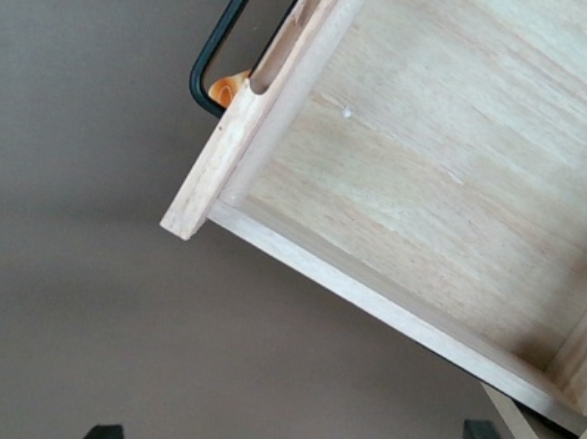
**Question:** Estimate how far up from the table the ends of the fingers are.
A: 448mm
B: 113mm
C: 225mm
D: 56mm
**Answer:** A

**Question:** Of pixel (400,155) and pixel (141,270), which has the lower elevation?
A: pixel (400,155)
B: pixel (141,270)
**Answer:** B

